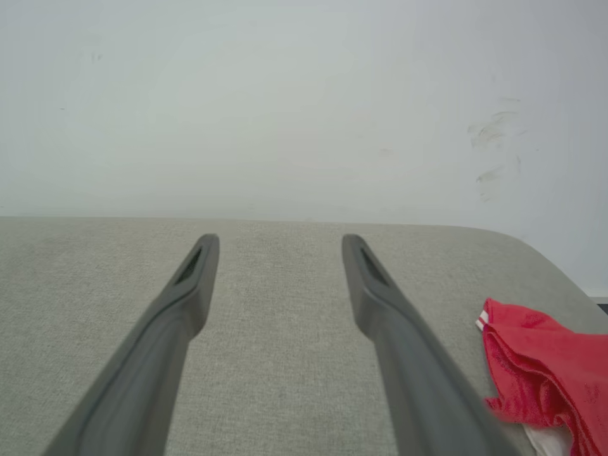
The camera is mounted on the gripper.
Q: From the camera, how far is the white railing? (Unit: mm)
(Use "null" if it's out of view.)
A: null
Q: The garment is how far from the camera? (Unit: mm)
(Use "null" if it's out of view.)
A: Somewhere near 219 mm.
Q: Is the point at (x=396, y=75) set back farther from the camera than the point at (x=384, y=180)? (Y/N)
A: N
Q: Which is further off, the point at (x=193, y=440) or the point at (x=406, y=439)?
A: The more distant is the point at (x=193, y=440).
